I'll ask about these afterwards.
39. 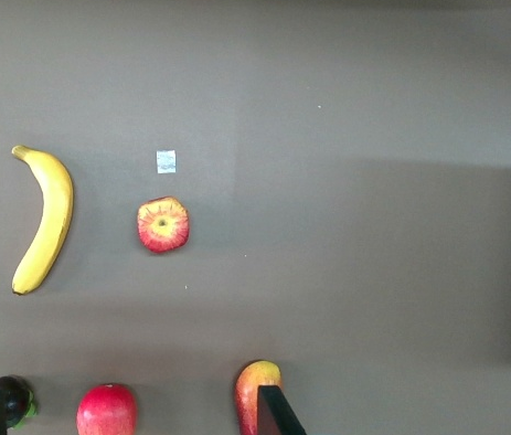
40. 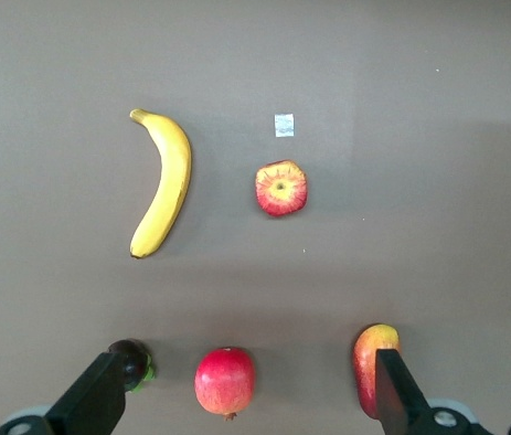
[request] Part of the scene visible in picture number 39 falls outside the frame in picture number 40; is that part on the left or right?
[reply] Right.
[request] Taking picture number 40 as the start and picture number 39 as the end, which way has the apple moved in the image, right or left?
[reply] Left.
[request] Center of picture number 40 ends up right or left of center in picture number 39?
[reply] Left.
